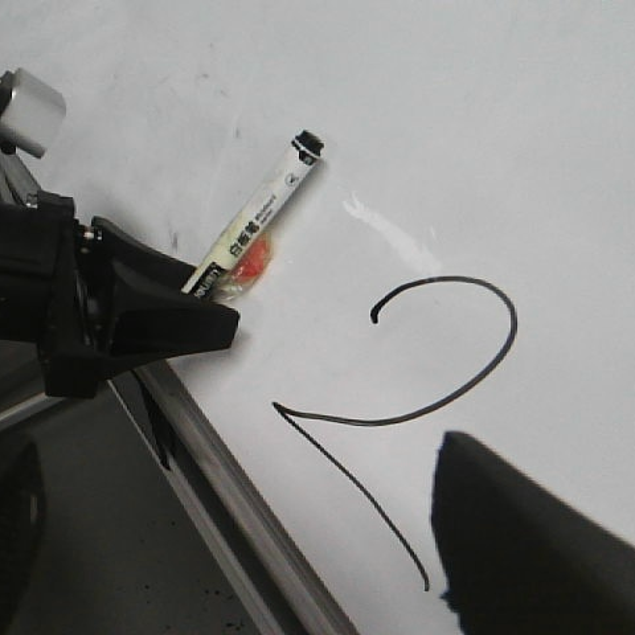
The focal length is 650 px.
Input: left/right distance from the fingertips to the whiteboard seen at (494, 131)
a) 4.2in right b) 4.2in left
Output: a) 4.2in right
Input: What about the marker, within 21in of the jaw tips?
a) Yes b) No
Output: a) Yes
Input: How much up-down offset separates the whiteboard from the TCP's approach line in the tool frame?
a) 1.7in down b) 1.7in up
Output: b) 1.7in up
